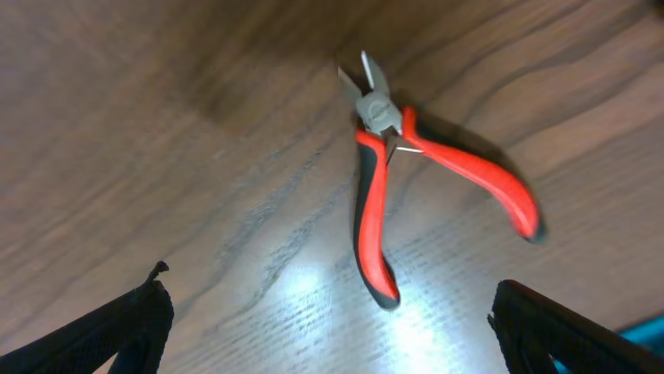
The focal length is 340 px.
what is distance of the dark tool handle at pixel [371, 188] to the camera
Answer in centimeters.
13.6 cm
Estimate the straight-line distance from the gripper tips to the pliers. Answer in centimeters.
7.3 cm
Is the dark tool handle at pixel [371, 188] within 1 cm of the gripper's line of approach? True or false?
false
